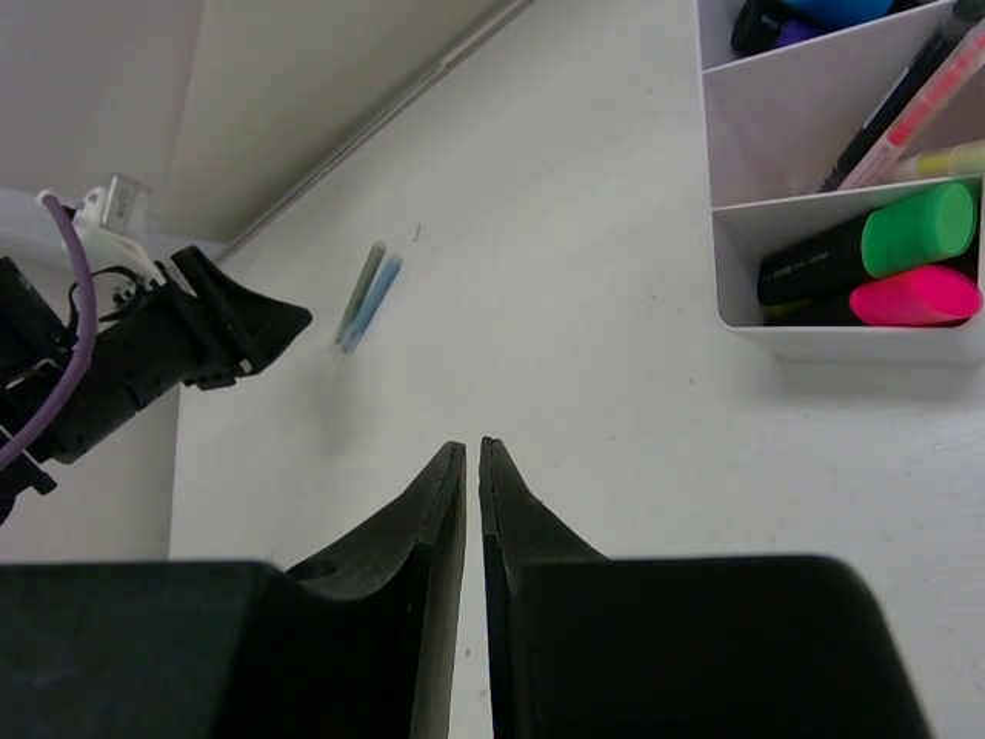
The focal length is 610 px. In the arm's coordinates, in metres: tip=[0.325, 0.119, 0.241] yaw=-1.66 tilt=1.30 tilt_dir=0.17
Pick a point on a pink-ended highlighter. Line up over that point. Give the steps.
Pink-ended highlighter: pixel (928, 296)
Spot straight below the gripper: (782, 511)
Error right in the picture ≈ 0.086 m
Error up in the picture ≈ 0.058 m
Picture right, in the arm's axes = (cos(yaw), sin(yaw)) = (cos(-1.66), sin(-1.66)) = (-0.089, -0.996)
Picture up, in the arm's axes = (-sin(yaw), cos(yaw)) = (0.996, -0.089)
Move = error right × picture right + error up × picture up = 0.086 × (-0.089, -0.996) + 0.058 × (0.996, -0.089) = (0.050, -0.091) m
Goal = tip + move = (0.325, 0.119) + (0.050, -0.091) = (0.375, 0.028) m
Distance to move = √(0.050² + (-0.091)²) = 0.104 m
Lined up already (within 0.02 m)? 0.104 ≥ 0.02, so no
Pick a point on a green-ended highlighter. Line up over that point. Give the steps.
Green-ended highlighter: pixel (925, 230)
Spot straight below the gripper: (782, 511)
Error right in the picture ≈ 0.090 m
Error up in the picture ≈ 0.077 m
Picture right, in the arm's axes = (cos(yaw), sin(yaw)) = (cos(-1.66), sin(-1.66)) = (-0.089, -0.996)
Picture up, in the arm's axes = (-sin(yaw), cos(yaw)) = (0.996, -0.089)
Move = error right × picture right + error up × picture up = 0.090 × (-0.089, -0.996) + 0.077 × (0.996, -0.089) = (0.069, -0.096) m
Goal = tip + move = (0.325, 0.119) + (0.069, -0.096) = (0.394, 0.023) m
Distance to move = √(0.069² + (-0.096)²) = 0.118 m
Lined up already (within 0.02 m)? 0.118 ≥ 0.02, so no
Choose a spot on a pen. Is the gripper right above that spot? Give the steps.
Pen: pixel (918, 73)
Spot straight below the gripper: (782, 511)
Error right in the picture ≈ 0.101 m
Error up in the picture ≈ 0.132 m
Picture right, in the arm's axes = (cos(yaw), sin(yaw)) = (cos(-1.66), sin(-1.66)) = (-0.089, -0.996)
Picture up, in the arm's axes = (-sin(yaw), cos(yaw)) = (0.996, -0.089)
Move = error right × picture right + error up × picture up = 0.101 × (-0.089, -0.996) + 0.132 × (0.996, -0.089) = (0.122, -0.112) m
Goal = tip + move = (0.325, 0.119) + (0.122, -0.112) = (0.447, 0.007) m
Distance to move = √(0.122² + (-0.112)²) = 0.166 m
Lined up (within 0.02 m)? 0.166 ≥ 0.02, so no
